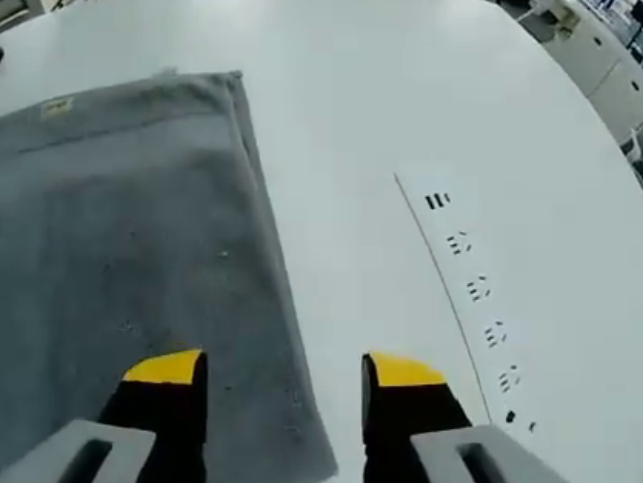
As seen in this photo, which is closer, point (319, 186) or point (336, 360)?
point (336, 360)

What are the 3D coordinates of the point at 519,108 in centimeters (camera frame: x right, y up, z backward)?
(29.4, 17.9, -37.6)

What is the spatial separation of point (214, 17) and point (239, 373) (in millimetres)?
403

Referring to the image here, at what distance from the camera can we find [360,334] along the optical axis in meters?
0.214

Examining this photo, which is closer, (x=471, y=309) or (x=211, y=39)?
(x=471, y=309)

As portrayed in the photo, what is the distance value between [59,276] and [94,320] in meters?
0.047

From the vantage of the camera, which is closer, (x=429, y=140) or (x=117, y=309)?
(x=117, y=309)

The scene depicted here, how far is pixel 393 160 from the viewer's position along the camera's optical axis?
0.915ft

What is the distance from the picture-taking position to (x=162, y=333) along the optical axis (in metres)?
0.184

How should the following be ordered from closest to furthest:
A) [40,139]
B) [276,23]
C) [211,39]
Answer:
1. [40,139]
2. [211,39]
3. [276,23]

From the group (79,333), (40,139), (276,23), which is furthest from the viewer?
(276,23)

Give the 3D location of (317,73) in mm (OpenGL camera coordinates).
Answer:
(0, 176, -309)

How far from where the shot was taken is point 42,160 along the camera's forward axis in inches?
8.06

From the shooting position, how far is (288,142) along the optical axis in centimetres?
26.4

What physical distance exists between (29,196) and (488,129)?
0.480 metres

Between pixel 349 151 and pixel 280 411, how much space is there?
21.1cm

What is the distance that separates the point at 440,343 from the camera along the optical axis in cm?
22.2

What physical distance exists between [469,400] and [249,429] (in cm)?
16.1

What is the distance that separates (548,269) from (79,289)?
41.1cm

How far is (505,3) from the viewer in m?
1.375

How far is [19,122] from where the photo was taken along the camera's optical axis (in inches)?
8.37

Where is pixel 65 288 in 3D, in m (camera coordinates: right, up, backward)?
(-0.178, -0.039, -0.175)

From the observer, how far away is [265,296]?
209 mm
